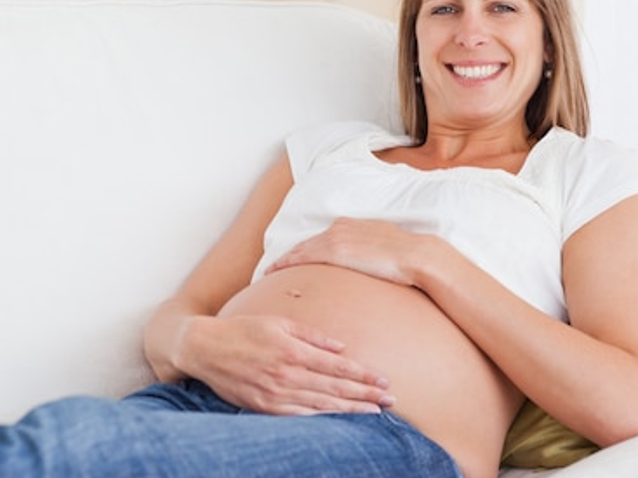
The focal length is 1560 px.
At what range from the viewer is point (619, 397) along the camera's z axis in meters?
1.55

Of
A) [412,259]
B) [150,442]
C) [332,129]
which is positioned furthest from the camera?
[332,129]

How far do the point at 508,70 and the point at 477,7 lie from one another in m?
0.08

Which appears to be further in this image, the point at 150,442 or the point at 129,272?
the point at 129,272

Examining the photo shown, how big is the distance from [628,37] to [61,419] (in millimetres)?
1446

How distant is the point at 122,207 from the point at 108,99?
13cm

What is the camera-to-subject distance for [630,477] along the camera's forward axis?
1390mm

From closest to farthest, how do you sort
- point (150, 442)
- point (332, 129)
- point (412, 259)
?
1. point (150, 442)
2. point (412, 259)
3. point (332, 129)

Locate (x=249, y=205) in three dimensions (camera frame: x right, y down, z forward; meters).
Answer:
(-0.08, -0.04, 1.89)

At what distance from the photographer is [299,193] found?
6.03ft

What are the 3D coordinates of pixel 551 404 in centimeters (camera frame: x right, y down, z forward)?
(23, 17, 158)

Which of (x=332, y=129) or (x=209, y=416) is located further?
(x=332, y=129)

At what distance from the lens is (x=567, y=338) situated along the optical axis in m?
1.56

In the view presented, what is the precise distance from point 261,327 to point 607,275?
0.36 metres

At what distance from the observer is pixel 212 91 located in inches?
75.9

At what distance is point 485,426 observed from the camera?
161 cm

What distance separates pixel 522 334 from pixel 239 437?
35 centimetres

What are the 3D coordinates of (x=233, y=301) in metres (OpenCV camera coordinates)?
(-0.10, 0.07, 1.74)

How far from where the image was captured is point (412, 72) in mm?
2011

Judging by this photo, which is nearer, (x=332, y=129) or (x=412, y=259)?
(x=412, y=259)

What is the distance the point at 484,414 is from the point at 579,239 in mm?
223

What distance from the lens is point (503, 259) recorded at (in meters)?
1.68

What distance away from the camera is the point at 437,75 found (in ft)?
6.26
